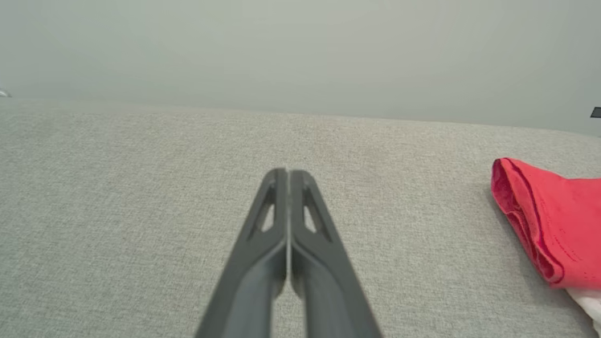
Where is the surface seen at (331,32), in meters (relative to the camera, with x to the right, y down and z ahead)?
(0.050, -0.225, 0.643)

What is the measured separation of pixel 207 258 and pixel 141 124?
0.226m

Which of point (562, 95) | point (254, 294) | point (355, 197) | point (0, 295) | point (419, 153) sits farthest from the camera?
point (562, 95)

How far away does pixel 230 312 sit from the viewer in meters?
0.067

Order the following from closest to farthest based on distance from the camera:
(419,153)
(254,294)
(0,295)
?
1. (254,294)
2. (0,295)
3. (419,153)

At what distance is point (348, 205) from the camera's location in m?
0.329

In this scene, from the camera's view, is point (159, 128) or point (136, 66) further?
point (136, 66)

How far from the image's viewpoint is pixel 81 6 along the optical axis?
659 mm

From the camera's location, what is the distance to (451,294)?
0.875 ft

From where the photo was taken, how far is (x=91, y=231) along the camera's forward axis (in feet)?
0.961

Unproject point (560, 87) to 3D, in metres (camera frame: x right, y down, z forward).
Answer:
(0.426, -0.134, 0.662)

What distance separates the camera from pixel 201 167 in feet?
1.193

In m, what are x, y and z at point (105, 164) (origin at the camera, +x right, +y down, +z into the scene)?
(-0.185, -0.004, 0.362)

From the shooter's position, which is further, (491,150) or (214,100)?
(214,100)

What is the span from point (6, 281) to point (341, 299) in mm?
282

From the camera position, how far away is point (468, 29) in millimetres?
619

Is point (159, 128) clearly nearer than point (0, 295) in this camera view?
No

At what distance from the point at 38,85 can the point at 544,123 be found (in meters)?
0.973

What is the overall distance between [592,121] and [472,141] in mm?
407

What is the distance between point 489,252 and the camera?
298mm

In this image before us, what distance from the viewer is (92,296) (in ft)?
0.818

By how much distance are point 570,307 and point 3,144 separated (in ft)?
1.666

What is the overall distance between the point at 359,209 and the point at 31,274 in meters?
0.244
